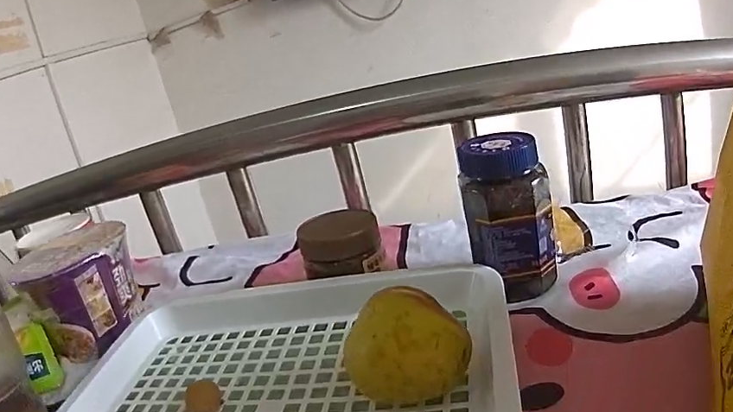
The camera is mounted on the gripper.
[request] To pick up the large yellow-green fruit at (x=408, y=351), how wide is it across, in inches? A rough figure will do. Write numbers in words.
[reply] three inches
[request] How far away from the viewer does the large yellow-green fruit at (x=408, y=351) sit, in inches? A rough figure will do. Write numbers in words.
[reply] eleven inches
